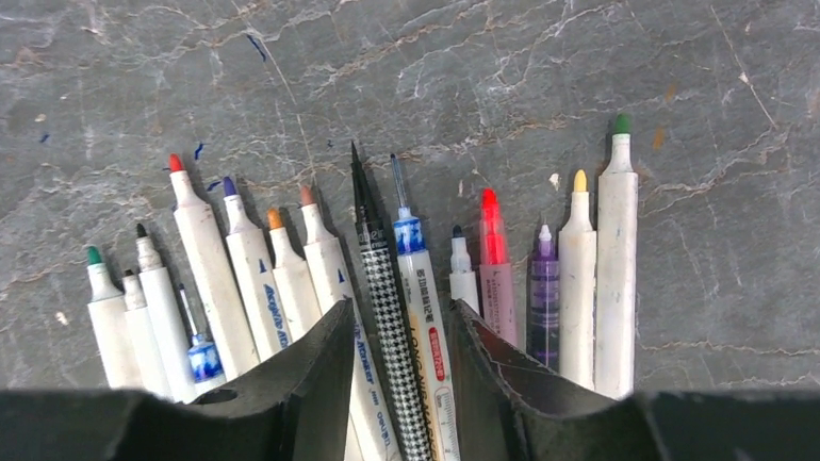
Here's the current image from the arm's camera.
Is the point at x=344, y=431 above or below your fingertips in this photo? below
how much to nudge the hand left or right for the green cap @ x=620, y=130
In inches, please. right by 3.0
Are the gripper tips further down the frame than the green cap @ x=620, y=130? yes
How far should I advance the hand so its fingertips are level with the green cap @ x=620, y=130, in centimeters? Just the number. 5.2
